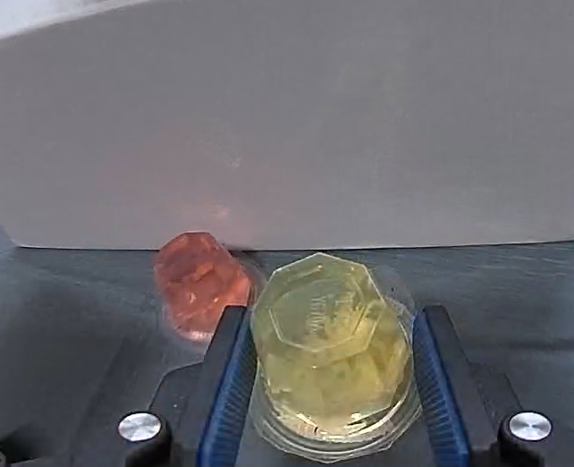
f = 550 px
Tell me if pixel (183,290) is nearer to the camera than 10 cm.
no
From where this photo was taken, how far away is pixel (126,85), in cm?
It's about 17.6 cm away.
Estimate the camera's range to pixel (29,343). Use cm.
Around 23.1 cm.
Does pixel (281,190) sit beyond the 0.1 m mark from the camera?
yes
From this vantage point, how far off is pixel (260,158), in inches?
The camera is 7.6 in from pixel (260,158).
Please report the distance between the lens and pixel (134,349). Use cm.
About 21.6 cm.
